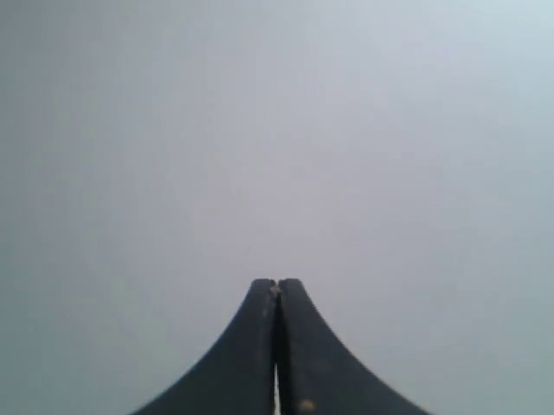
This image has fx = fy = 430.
Q1. I want to know how far the surface at x=251, y=380 is from the camera. (Unit: centimeters)
A1. roughly 7.0 cm

Q2. Could you work out the distance between the surface at x=307, y=239 and the surface at x=251, y=380? (Unit: centimeters)
A2. roughly 53.5 cm

Q3. what is distance between the surface at x=397, y=302 and the surface at x=173, y=111
(Unit: centimeters)
A3. roughly 41.5 cm

Q4. What's the distance to the surface at x=397, y=302 from the camera position? (Unit: centimeters)
A4. roughly 58.9 cm

Q5. Straight-line distance, the surface at x=246, y=396 to the surface at x=551, y=133? (Unit: centimeters)
A5. roughly 63.0 cm

